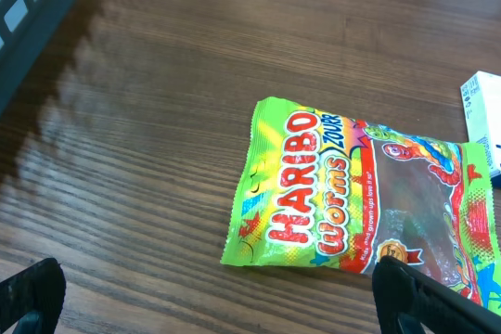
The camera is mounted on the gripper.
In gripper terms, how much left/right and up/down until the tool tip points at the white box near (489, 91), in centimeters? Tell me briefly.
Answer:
Move 23.2 cm to the right and 1.8 cm up.
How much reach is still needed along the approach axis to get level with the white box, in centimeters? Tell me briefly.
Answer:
Close to 19.0 cm.
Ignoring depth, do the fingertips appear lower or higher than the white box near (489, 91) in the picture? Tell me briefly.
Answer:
In the picture, the fingertips appear lower than the white box near (489, 91).
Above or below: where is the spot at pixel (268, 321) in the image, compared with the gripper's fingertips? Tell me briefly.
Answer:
The spot at pixel (268, 321) appears below the gripper's fingertips in the image.
